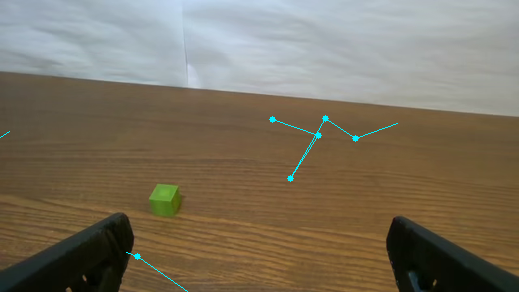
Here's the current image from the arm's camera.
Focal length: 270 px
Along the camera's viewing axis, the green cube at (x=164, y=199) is 12 in out.
